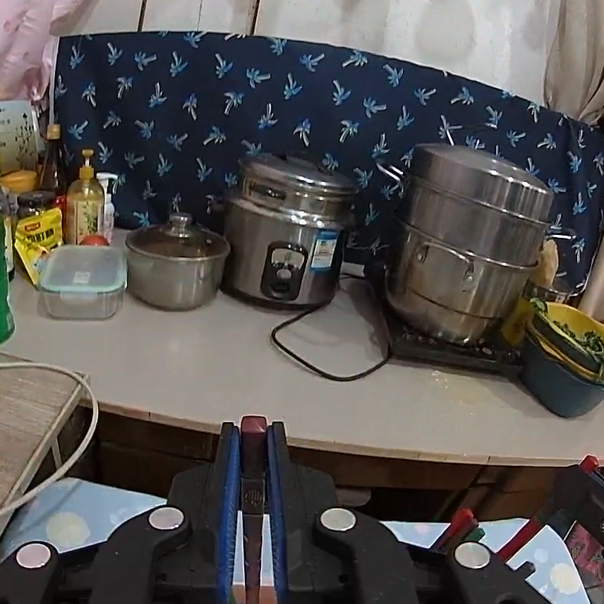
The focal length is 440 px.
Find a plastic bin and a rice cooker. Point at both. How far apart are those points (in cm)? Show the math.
Plastic bin: pixel (84, 279), depth ≈ 66.5 cm
Rice cooker: pixel (288, 218), depth ≈ 71.6 cm
Gap across the image ≈ 34.8 cm
Depth gap = 71.6 - 66.5 = 5.1 cm
Distance = √(gap across the image² + depth gap²) = √(34.8² + 5.1²) = 35.2 cm
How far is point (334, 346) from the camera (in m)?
0.730
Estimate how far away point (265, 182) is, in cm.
71.7
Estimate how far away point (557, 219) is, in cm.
85.8
